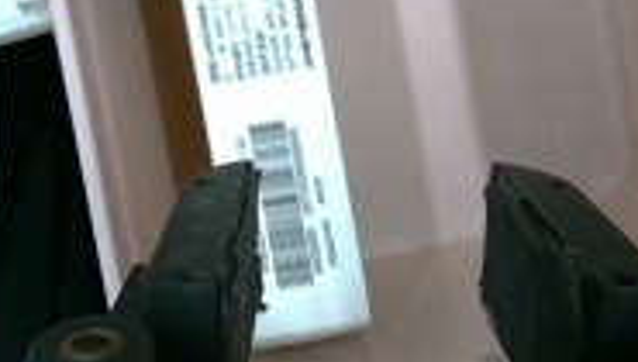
Between the surface at (439, 108) and the surface at (63, 205), which is at greater depth?
the surface at (63, 205)

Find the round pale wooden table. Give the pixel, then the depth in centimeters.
no round pale wooden table in view

Locate a barcode and estimate the distance from the camera (centimeters).
(284, 205), 16.7 centimetres

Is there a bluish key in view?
no

